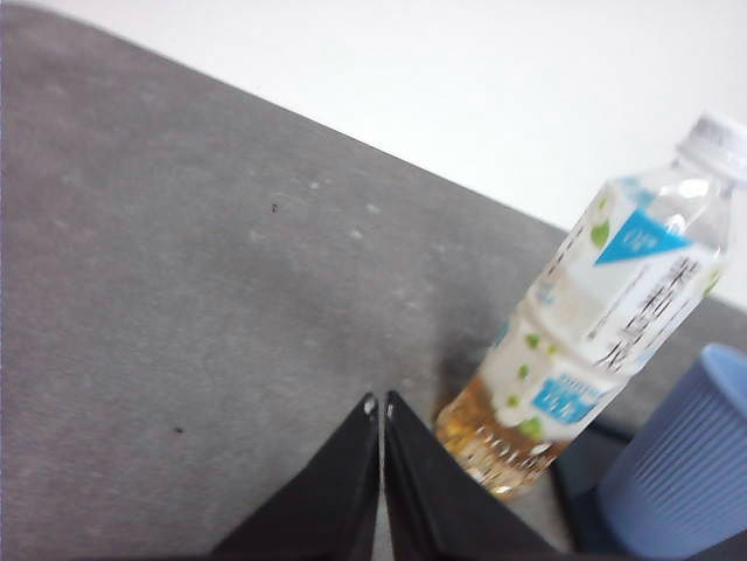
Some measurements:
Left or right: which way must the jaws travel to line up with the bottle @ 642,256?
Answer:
Right
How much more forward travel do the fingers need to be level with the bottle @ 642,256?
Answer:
~0.102 meters
